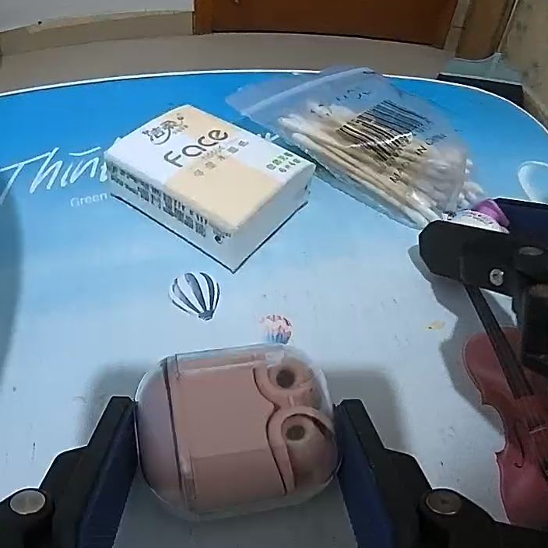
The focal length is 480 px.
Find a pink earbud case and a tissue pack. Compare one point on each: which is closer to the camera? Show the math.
Pink earbud case: pixel (234, 430), depth ~ 10.0 cm
Tissue pack: pixel (211, 184), depth ~ 15.7 cm
Comparison: 10.0 < 15.7
Answer: pink earbud case
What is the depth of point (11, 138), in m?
0.205
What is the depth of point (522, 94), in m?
1.147
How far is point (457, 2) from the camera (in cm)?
133.0
